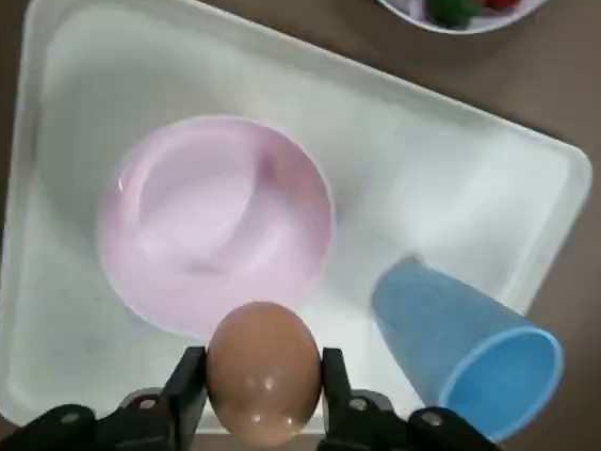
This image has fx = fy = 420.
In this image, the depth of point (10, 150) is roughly 8.0 inches.
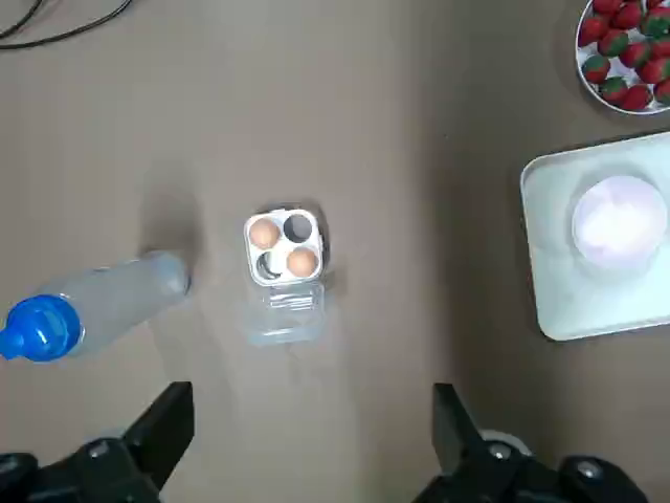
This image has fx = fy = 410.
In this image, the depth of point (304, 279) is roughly 22.4 inches.
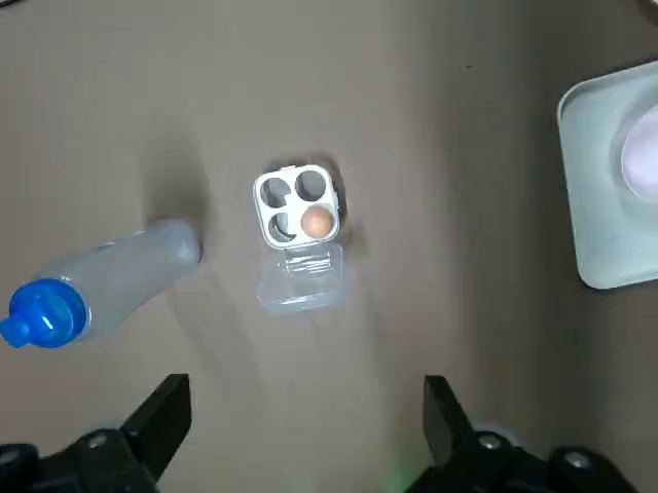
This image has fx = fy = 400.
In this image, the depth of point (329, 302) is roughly 17.9 inches.
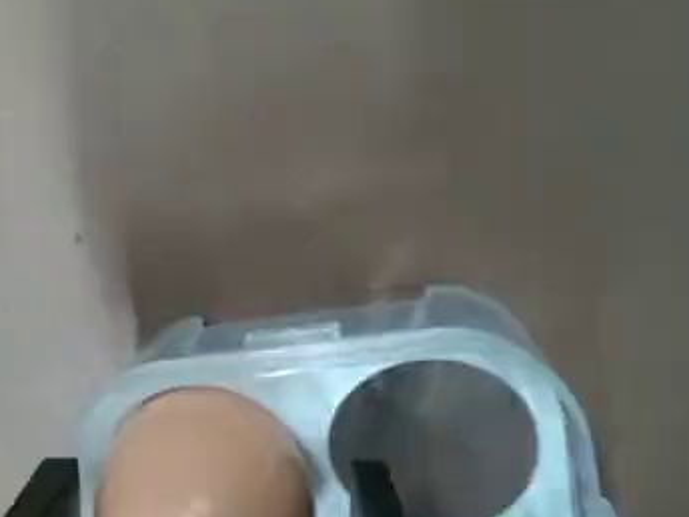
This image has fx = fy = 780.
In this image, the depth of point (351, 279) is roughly 7.0 inches.
